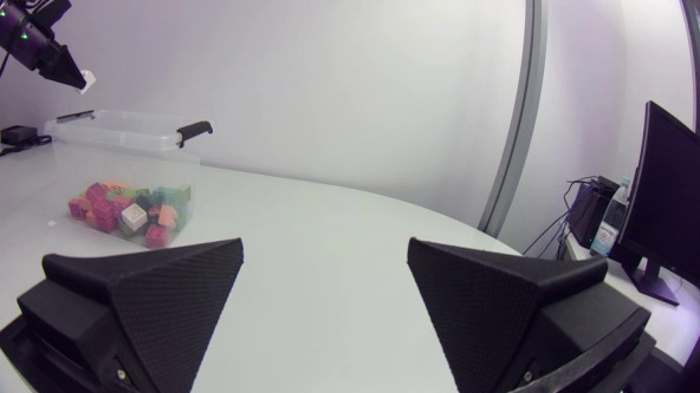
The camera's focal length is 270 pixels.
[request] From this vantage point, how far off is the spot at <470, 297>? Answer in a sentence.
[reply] The spot at <470, 297> appears at a camera distance of 6.6 centimeters.
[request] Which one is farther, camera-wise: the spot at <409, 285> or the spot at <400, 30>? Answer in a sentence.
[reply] Of the spot at <409, 285> and the spot at <400, 30>, the camera is farther from the spot at <400, 30>.
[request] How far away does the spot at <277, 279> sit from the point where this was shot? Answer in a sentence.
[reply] Seen from the camera, the spot at <277, 279> lies at a depth of 35.6 centimeters.
